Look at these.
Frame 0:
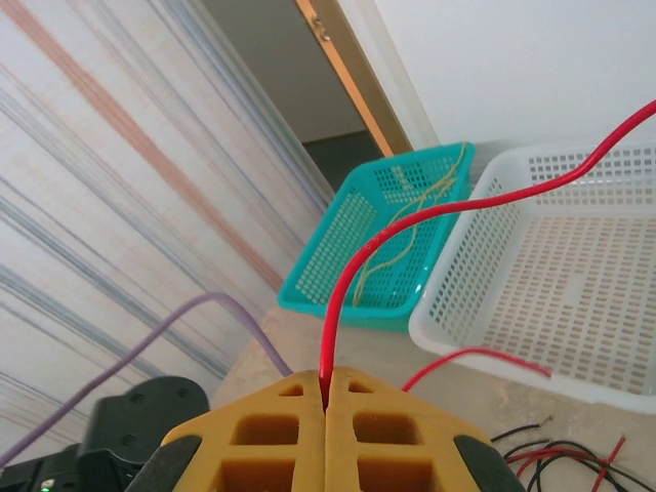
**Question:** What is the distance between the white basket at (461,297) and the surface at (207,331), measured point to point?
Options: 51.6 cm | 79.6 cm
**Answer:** 51.6 cm

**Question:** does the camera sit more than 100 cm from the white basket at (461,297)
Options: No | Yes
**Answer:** No

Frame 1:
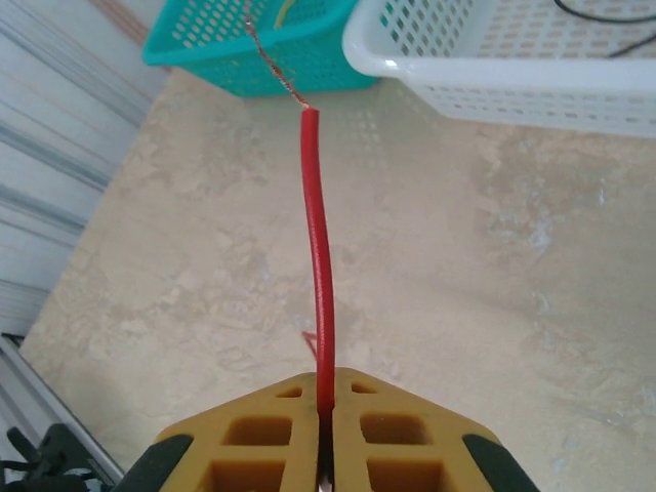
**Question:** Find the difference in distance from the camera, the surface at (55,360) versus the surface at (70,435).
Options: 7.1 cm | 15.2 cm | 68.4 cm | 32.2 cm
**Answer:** 7.1 cm

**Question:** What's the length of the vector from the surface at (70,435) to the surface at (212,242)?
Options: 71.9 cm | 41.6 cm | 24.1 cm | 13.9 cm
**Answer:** 24.1 cm

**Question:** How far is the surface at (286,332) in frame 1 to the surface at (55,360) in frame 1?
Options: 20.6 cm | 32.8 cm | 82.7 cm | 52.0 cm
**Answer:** 32.8 cm

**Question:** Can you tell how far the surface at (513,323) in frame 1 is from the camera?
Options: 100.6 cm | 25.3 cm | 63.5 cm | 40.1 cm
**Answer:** 25.3 cm

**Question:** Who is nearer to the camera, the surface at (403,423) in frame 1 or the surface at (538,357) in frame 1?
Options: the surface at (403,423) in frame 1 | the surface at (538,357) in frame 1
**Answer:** the surface at (403,423) in frame 1

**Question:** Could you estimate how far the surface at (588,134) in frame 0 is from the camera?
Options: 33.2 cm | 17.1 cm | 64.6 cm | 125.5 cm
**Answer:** 64.6 cm

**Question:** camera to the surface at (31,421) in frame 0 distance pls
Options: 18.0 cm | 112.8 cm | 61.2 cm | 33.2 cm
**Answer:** 61.2 cm

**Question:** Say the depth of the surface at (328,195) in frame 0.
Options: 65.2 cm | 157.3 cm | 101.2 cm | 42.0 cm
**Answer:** 101.2 cm

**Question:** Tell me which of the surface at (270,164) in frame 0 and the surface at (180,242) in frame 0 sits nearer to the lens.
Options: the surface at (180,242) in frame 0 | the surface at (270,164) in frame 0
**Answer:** the surface at (180,242) in frame 0

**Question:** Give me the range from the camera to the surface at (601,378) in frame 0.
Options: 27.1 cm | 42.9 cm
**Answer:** 42.9 cm

